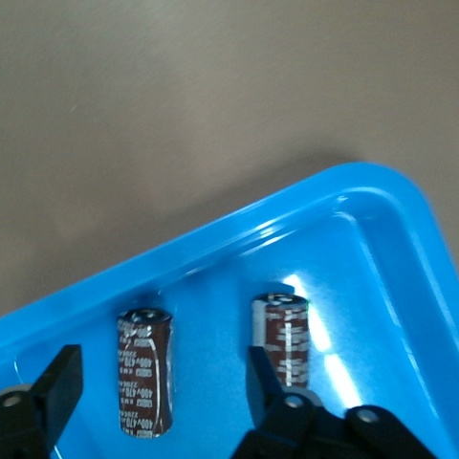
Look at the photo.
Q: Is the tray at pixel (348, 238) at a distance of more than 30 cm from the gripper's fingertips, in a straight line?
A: no
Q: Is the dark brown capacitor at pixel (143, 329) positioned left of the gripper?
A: yes
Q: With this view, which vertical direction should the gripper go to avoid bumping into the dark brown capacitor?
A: down
